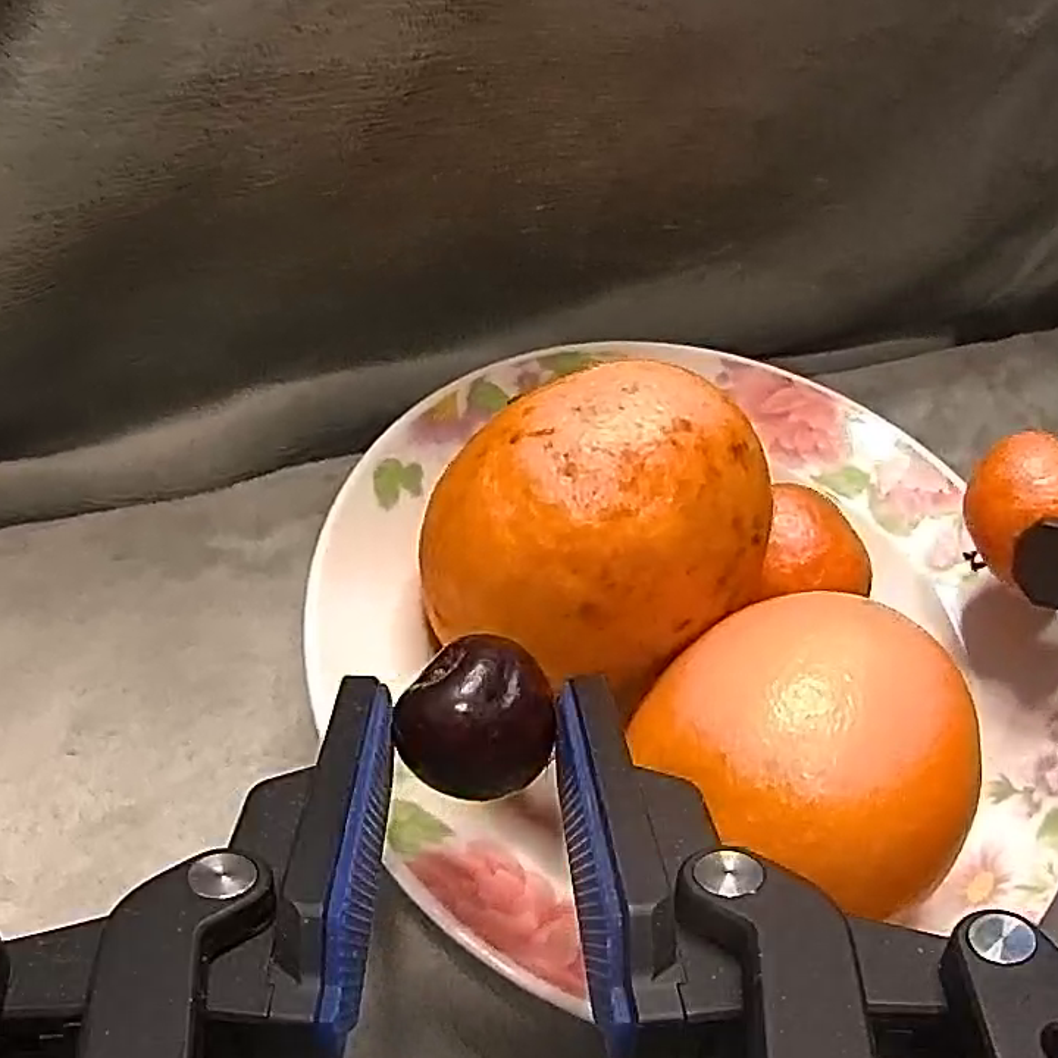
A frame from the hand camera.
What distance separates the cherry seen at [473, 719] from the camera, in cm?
12.1 cm.

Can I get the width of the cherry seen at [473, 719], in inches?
0.9 in.

